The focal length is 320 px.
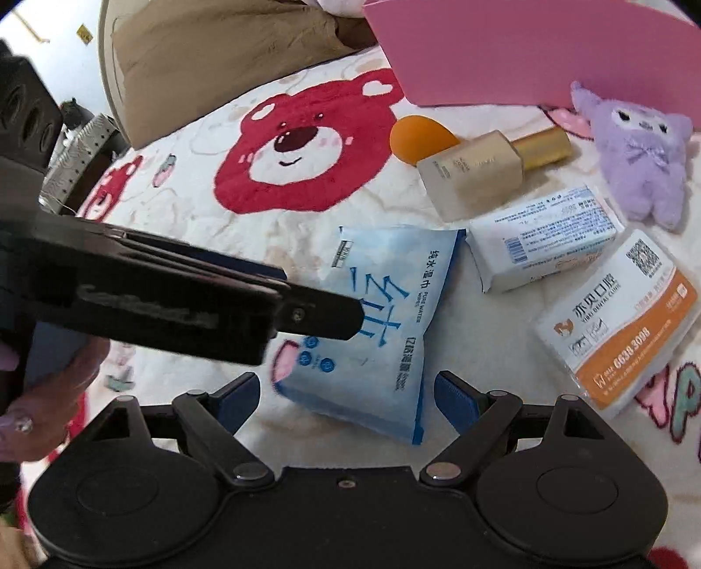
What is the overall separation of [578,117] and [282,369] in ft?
0.945

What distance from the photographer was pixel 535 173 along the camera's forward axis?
175 mm

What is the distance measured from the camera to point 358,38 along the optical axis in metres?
0.339

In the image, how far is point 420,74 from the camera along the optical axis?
21.2 cm

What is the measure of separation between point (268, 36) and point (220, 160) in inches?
8.34

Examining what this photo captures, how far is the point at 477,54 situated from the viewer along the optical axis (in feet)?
0.571

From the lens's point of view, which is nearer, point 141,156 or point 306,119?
point 306,119

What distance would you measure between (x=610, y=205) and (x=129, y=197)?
682 millimetres

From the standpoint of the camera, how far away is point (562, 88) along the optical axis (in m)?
0.167

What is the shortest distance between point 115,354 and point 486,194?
1.212ft

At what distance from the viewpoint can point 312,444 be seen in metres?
0.166

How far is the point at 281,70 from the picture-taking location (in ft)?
1.249

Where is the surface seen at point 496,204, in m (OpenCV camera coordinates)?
(0.094, -0.061, 0.180)

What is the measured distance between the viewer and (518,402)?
8.4 centimetres

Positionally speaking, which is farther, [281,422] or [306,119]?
[306,119]

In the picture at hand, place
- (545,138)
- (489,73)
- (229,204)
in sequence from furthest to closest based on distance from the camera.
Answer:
1. (229,204)
2. (489,73)
3. (545,138)

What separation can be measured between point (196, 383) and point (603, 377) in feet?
0.808

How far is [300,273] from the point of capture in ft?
0.718

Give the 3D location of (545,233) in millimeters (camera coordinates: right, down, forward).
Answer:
(100, -34, 137)

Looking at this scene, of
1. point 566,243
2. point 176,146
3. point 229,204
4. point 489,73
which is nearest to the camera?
point 566,243

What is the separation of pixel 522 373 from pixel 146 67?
2.560 ft

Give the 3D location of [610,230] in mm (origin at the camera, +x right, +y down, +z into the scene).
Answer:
(133, -36, 120)

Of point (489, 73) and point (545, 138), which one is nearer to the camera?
point (545, 138)
